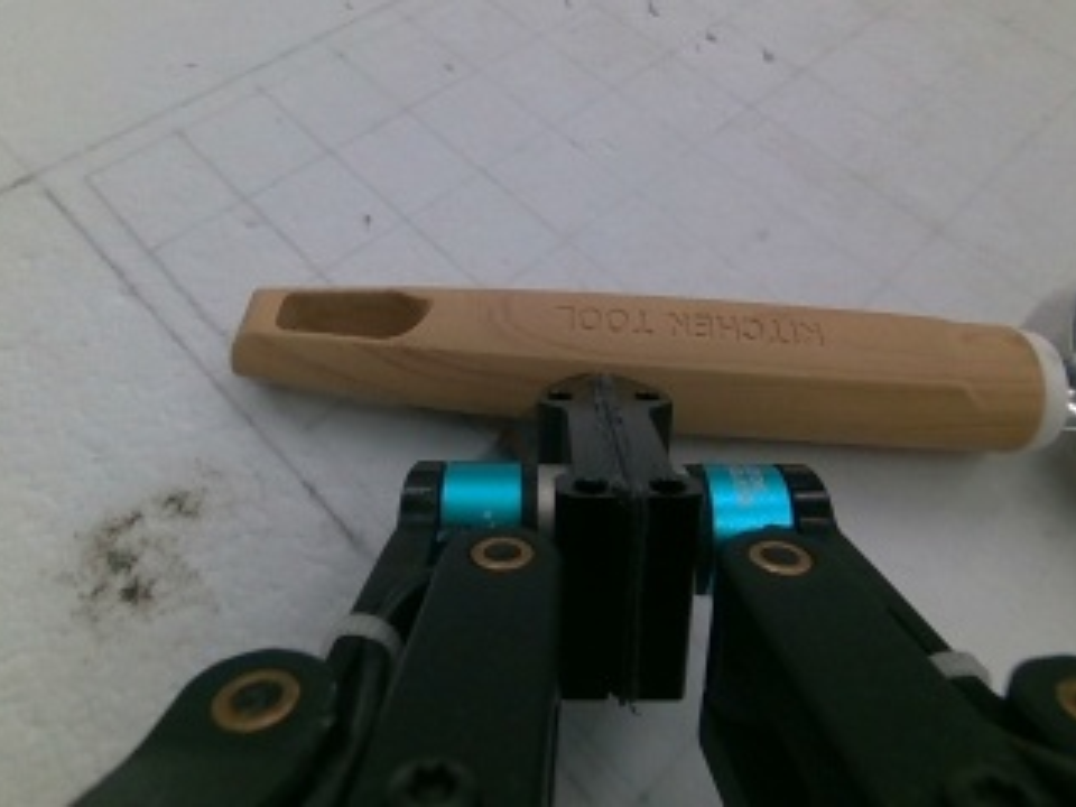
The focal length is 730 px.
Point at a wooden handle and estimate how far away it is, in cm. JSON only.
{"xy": [771, 371], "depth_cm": 10.2}
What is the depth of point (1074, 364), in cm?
12.3
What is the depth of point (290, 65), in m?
0.157
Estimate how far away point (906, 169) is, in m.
0.155
